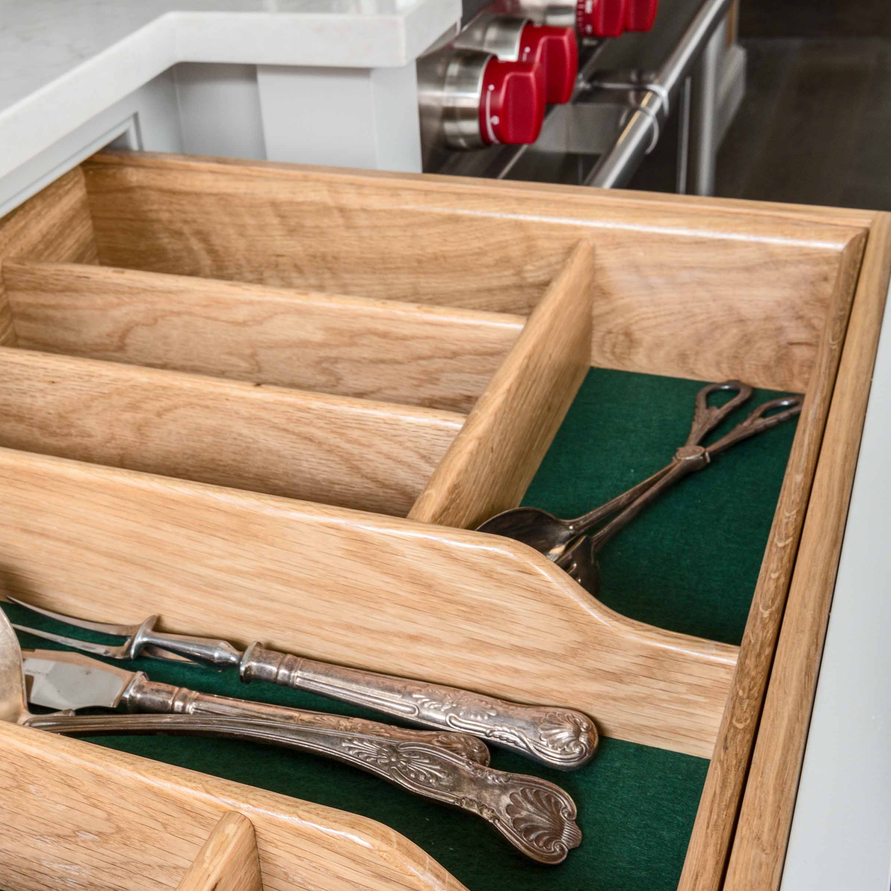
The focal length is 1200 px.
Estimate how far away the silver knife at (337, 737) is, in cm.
64.2
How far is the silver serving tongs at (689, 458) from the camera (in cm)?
79.5
